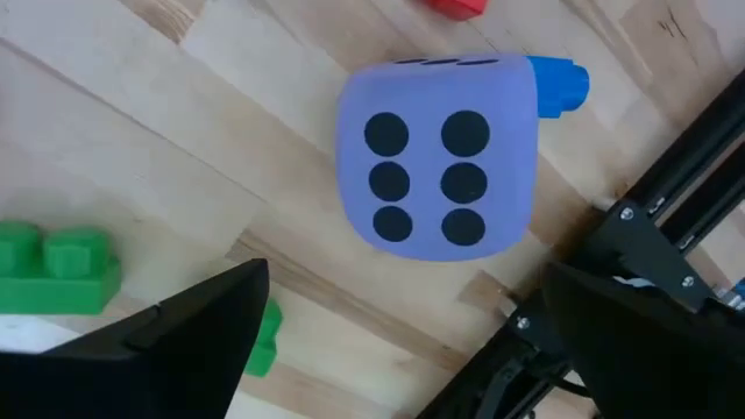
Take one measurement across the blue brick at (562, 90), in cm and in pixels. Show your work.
True size ≈ 3.2 cm
Edges: (556, 58), (567, 111)
Size in pixels = √((567 − 556)² + (111 − 58)²) = 54 px
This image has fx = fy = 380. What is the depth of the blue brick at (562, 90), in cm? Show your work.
Depth = focal length × true size / size in pixels = 380 × 3.2 / 54 = 22.5 cm
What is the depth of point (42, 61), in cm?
17.4
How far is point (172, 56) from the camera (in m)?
0.18
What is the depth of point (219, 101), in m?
0.20
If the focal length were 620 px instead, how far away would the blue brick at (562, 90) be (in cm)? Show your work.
Depth = focal length × true size / size in pixels = 620 × 3.2 / 54 = 36.7 cm
